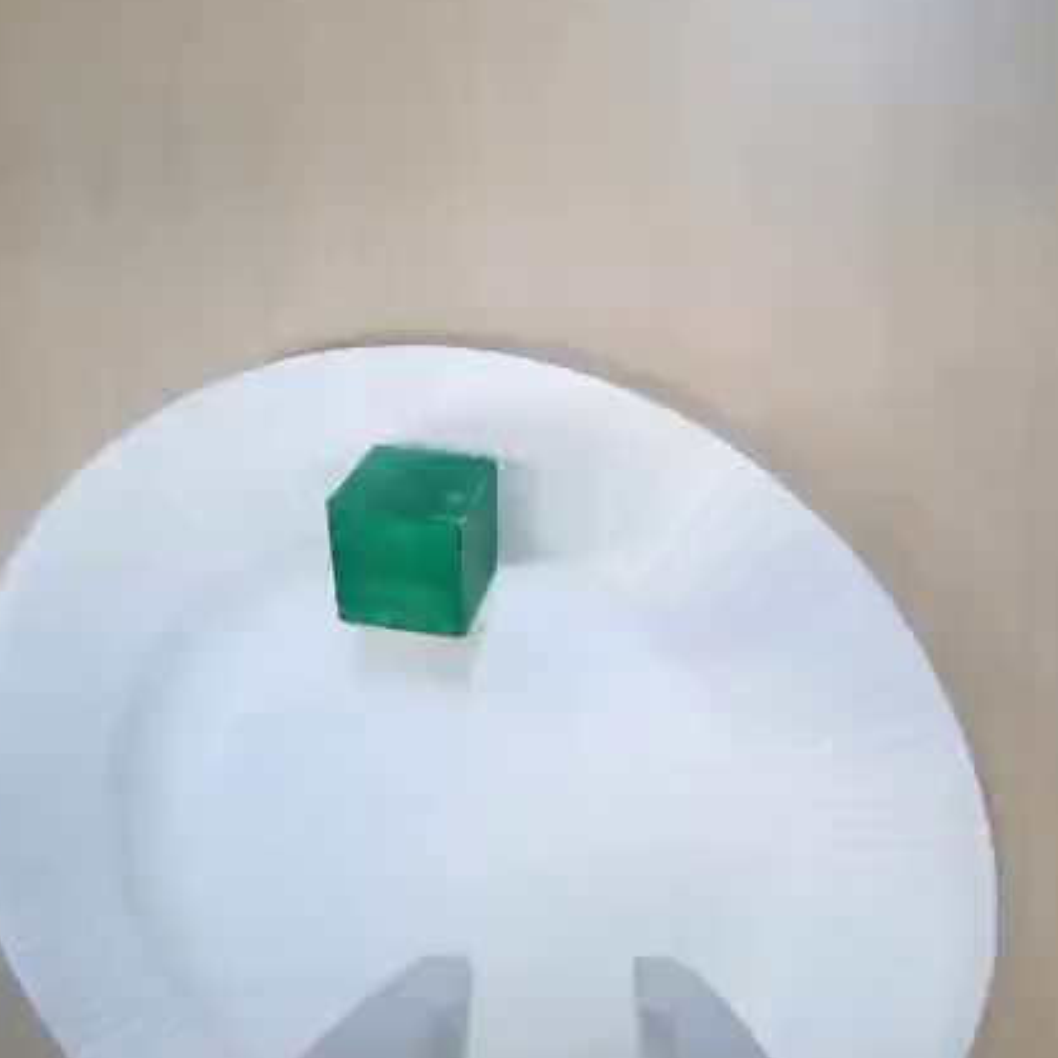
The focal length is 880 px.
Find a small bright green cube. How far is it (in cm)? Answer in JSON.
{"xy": [412, 536], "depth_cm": 12.7}
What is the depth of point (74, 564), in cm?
16.2
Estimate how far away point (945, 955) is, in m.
0.148
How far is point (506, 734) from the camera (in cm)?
16.2
